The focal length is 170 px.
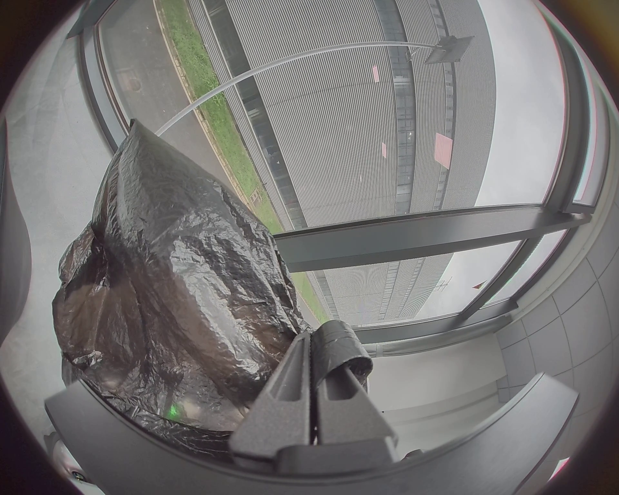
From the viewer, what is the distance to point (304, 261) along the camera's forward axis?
2.046 ft

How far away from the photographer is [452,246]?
0.52 meters
